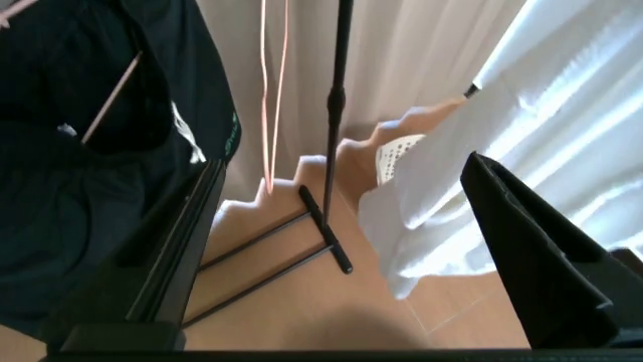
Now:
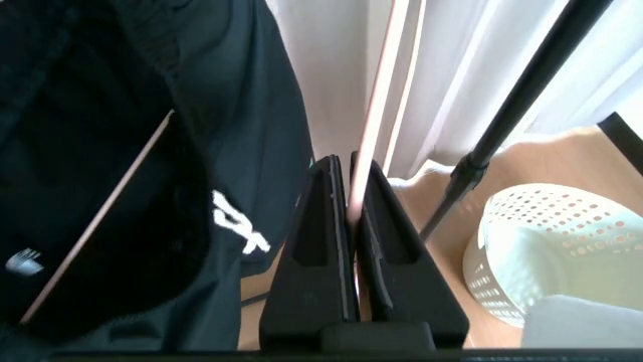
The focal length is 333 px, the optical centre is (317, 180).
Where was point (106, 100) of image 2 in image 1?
[89, 52]
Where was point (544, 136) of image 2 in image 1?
[428, 107]
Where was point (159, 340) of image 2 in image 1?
[137, 210]
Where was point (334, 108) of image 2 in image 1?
[248, 85]
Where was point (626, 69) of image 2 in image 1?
[469, 49]
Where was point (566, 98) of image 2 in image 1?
[433, 72]
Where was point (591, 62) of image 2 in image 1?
[441, 43]
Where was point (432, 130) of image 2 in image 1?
hidden
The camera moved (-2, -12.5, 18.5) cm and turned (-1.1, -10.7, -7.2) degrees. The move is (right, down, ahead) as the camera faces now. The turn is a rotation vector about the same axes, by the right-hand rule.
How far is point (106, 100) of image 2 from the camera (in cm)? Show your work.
Match in image 1: (89, 52)
Lens distortion: small
Corrected for the turn = (89, 52) rotated by (1.1, 10.7, 7.2) degrees = (185, 36)
Shift in x = 185 - 106 = 79 px
Pixels from centre = 185 - 317 = -132 px
Depth = (focal length · move right - pixels from centre · move ahead) / shift = (333 · (-2) - (-132) · 18.5) / 79 = (-666 - (-2442)) / 79 = 1776 / 79 = 22.5 cm
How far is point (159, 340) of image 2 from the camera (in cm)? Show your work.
Match in image 1: (137, 210)
Lens distortion: small
Corrected for the turn = (137, 210) rotated by (1.1, 10.7, 7.2) degrees = (209, 184)
Shift in y = 184 - 340 = -156 px
Pixels from centre = 184 - 180 = 4 px
Depth = (focal length · move down - pixels from centre · move ahead) / shift = (333 · (-12.5) - 4 · 18.5) / (-156) = (-4162.5 - 74) / (-156) = -4236.5 / (-156) = 27.2 cm
